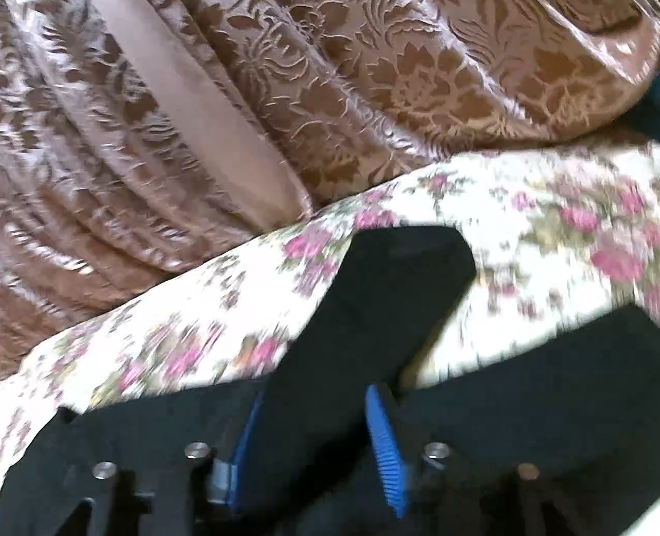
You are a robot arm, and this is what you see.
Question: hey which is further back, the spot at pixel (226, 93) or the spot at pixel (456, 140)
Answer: I'd go with the spot at pixel (456, 140).

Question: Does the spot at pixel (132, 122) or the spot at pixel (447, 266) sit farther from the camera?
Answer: The spot at pixel (132, 122) is further away.

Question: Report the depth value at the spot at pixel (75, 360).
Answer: Its depth is about 46.1 cm.

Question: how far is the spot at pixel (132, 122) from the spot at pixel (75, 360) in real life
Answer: Approximately 46.3 cm.

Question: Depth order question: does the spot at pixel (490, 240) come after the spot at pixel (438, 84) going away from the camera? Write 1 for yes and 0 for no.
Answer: 0

